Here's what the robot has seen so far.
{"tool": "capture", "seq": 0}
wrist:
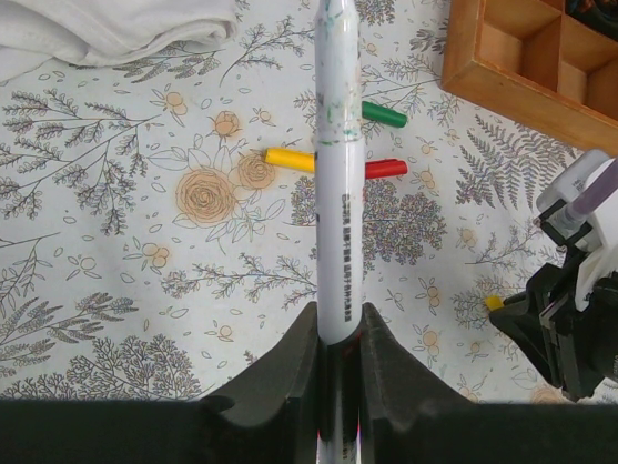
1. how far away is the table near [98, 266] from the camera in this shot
30.6 cm
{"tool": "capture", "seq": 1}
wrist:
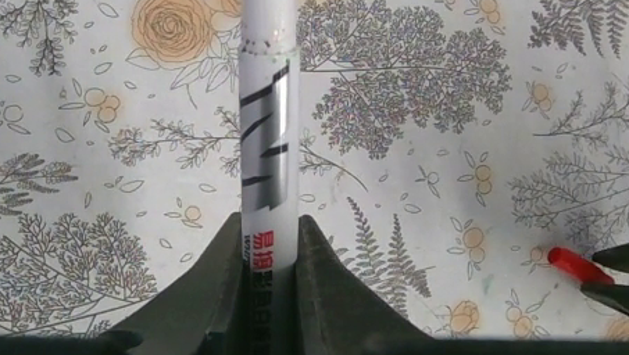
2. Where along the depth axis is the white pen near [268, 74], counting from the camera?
9.1 cm
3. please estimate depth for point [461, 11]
33.6 cm
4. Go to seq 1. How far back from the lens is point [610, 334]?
37.1 cm
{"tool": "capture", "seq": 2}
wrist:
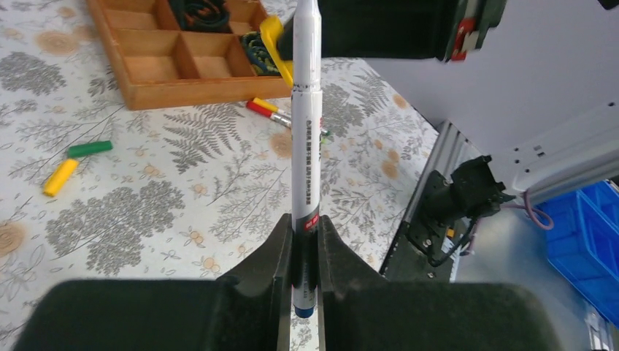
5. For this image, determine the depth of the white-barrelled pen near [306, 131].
10.0 cm
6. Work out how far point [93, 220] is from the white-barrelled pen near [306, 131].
31.9 cm
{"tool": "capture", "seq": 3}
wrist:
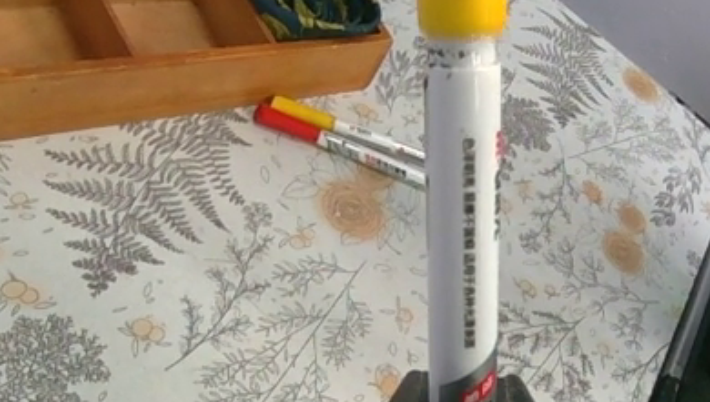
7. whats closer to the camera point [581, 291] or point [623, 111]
Point [581, 291]
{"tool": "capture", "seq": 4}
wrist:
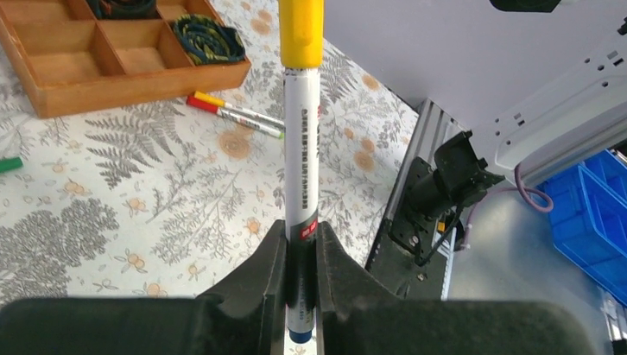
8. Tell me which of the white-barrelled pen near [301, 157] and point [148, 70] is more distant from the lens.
Point [148, 70]
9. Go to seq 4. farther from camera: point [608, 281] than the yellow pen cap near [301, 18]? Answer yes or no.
Yes
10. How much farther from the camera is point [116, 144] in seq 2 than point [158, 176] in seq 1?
8.3 cm
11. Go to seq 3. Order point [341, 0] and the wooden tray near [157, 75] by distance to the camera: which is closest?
The wooden tray near [157, 75]
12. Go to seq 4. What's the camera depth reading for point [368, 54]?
81.4 cm
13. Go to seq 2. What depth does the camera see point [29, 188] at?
30.6 cm
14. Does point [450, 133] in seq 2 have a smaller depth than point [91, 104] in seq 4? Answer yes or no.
No
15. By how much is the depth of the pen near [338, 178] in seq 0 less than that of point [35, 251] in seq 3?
32.2 cm
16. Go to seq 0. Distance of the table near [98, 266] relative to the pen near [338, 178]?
25.6 cm
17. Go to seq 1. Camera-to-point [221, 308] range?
8.7 cm
